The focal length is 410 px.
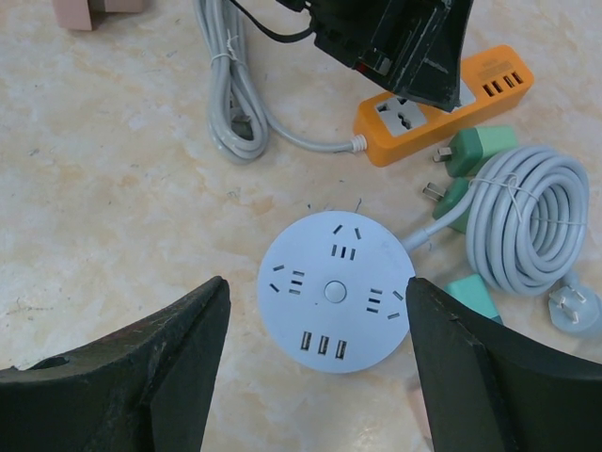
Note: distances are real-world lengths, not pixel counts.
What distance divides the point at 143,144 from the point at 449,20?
0.843 feet

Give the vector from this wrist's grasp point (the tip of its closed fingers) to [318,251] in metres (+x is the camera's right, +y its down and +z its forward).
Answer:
(0.005, -0.004, 0.124)

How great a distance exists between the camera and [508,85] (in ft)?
1.116

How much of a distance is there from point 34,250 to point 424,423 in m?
0.321

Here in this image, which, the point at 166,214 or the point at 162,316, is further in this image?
the point at 166,214

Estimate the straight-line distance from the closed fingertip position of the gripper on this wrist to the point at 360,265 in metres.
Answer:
0.122

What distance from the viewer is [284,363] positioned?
0.297m

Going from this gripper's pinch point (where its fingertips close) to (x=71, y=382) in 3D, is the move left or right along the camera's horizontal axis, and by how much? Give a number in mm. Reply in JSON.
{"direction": "left", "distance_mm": 40}

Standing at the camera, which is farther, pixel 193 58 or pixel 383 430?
pixel 193 58

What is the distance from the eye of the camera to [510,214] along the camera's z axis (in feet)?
0.823

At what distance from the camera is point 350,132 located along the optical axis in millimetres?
357

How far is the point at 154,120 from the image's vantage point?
0.362 metres

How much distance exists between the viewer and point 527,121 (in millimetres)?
359

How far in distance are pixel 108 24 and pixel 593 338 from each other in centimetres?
50.3

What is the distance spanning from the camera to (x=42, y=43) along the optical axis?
0.389 meters

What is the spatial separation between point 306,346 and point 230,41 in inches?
9.85

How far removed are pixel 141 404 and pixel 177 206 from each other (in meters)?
0.271

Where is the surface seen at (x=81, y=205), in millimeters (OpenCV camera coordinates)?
(-175, -16, 338)

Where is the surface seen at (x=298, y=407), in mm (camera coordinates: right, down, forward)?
(-1, 128, 287)

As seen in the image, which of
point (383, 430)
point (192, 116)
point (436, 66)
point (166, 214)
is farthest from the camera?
point (192, 116)

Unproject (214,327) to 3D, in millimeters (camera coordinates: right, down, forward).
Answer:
(-27, 32, 130)

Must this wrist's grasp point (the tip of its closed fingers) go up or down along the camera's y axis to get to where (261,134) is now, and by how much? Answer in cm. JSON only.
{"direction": "up", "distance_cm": 9.5}

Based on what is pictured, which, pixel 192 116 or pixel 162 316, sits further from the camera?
pixel 192 116

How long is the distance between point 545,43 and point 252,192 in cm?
32.7

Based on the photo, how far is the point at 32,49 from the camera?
15.23 inches

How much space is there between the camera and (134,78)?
37.6 cm

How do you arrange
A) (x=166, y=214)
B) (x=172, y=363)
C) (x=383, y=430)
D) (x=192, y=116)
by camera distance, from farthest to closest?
(x=192, y=116) > (x=166, y=214) > (x=383, y=430) > (x=172, y=363)
